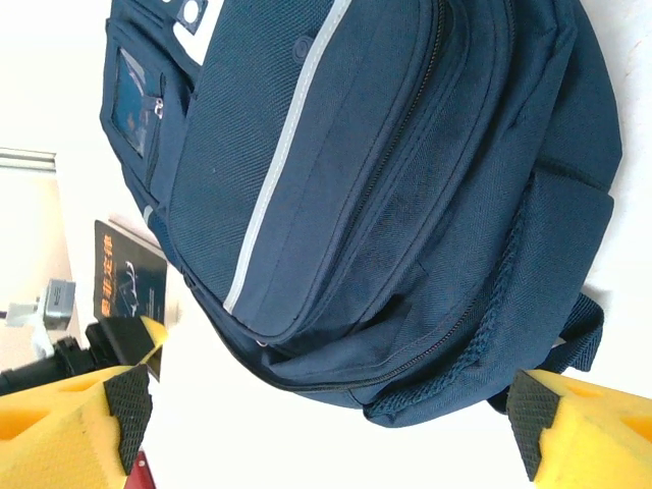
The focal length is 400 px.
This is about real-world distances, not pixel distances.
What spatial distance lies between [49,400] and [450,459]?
224 millimetres

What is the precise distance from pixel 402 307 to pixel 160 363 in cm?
38.2

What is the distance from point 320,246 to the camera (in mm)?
213

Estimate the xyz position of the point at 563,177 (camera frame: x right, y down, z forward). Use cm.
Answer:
(9.4, -2.6, 15.6)

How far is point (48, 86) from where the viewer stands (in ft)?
1.966

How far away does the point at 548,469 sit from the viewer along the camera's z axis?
7.9 cm

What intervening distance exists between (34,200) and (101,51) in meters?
0.352

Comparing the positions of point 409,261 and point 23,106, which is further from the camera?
point 23,106

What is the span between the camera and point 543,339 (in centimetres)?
16.1

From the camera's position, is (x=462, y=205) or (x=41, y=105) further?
(x=41, y=105)

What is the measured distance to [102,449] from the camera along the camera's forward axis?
0.251 feet

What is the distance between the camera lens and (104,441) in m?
0.077

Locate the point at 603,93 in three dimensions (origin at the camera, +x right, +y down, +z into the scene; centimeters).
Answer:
(11.3, -6.1, 16.0)

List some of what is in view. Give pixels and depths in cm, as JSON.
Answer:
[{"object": "book", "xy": [127, 270], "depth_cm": 51.5}, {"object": "bag", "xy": [387, 183], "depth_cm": 17.9}]

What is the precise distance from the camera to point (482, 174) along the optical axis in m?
0.155

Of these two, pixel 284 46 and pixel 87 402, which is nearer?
pixel 87 402

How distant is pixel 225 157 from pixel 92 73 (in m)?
0.492

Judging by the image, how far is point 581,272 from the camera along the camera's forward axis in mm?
157
